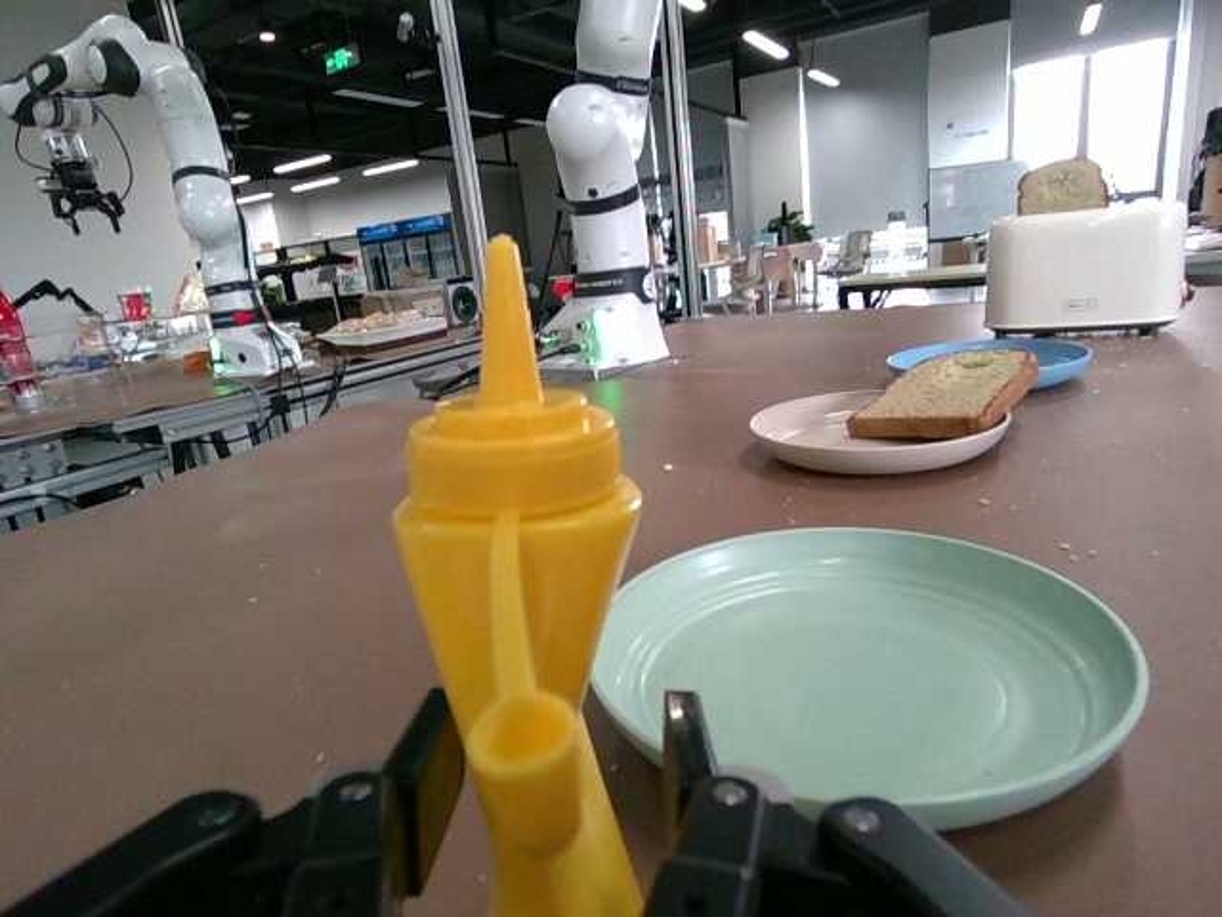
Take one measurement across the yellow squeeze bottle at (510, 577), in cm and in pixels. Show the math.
Real size ≈ 3.4 cm
Edge pixels: (410, 578), (620, 576)
Apparent size = sqrt((620 - 410)^2 + (578 - 576)^2) = 210 px
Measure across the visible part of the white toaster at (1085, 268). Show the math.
Real size ≈ 15.2 cm
Edge pixels: (1084, 210), (1088, 329)
Apparent size = sqrt((1088 - 1084)^2 + (329 - 210)^2) = 119 px
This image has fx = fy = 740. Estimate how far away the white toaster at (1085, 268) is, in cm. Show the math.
Depth = focal length * real size / apparent size = 740 * 15.2 / 119 = 94.5 cm
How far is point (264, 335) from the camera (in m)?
1.594
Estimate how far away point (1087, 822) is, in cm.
21.3
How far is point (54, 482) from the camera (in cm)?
123.8
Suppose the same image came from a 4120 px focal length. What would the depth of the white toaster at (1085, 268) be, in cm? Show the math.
Depth = focal length * real size / apparent size = 4120 * 15.2 / 119 = 526.3 cm
